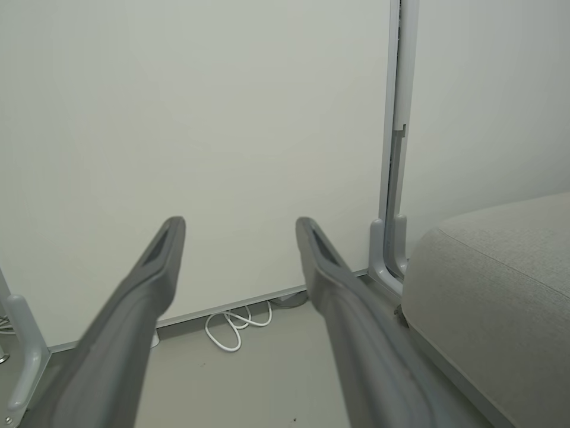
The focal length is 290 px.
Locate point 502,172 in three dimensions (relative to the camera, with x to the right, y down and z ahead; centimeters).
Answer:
(69.3, -13.5, 99.1)

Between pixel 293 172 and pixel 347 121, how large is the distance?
184 mm

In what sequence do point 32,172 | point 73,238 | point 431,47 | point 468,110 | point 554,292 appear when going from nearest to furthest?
point 554,292, point 32,172, point 73,238, point 431,47, point 468,110

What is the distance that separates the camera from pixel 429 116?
81.9 cm

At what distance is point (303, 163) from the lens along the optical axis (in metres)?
0.74

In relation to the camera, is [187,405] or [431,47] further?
[431,47]

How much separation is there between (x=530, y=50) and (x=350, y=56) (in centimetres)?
57.7

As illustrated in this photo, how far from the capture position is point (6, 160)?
0.50 m

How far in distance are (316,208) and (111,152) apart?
20.33 inches

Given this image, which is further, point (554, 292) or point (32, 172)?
point (32, 172)

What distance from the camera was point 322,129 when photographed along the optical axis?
0.72 metres

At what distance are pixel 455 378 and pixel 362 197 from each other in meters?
0.45

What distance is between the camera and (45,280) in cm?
60.3

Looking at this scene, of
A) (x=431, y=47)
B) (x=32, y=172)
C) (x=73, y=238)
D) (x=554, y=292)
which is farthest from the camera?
(x=431, y=47)

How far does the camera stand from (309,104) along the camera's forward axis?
2.259ft

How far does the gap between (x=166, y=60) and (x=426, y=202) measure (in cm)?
81.5

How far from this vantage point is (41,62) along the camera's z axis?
46.8 centimetres

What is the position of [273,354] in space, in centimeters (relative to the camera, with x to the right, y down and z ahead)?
(-2.9, 35.7, 74.3)

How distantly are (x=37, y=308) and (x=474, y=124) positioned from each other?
4.137 feet

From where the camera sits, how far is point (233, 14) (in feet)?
1.85

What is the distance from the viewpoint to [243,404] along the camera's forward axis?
0.62m

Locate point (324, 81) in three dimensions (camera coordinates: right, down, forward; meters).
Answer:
(0.092, -0.311, 0.681)

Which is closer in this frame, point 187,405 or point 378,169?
point 187,405
